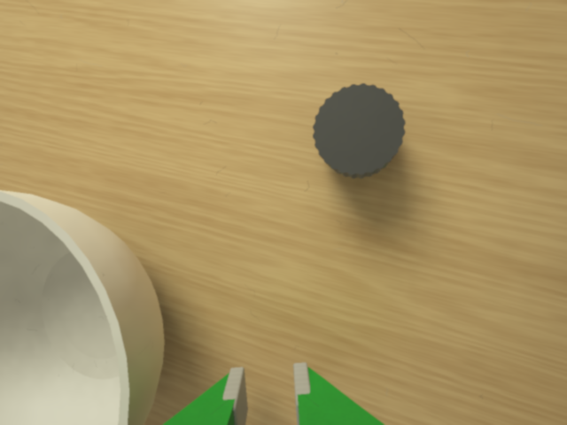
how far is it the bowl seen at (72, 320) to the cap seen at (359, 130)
I'd say 6.0 in.
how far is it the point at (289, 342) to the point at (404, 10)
I'd say 5.1 in.
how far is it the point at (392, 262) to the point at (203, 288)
I'd say 3.1 in.
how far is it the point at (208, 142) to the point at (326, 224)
I'd say 2.3 in.
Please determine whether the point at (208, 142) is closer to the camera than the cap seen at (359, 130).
no
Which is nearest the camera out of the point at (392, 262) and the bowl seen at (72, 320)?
The point at (392, 262) sits closer.
